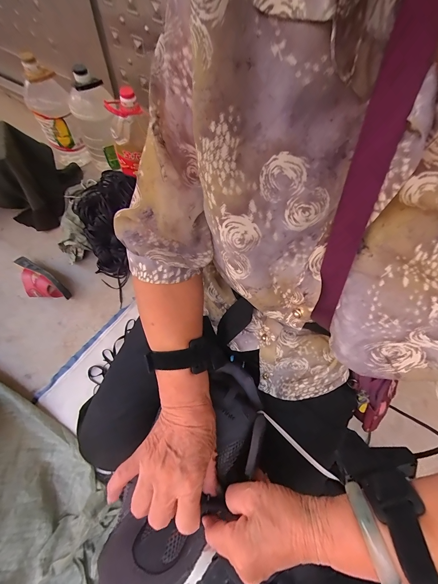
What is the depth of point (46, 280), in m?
0.79
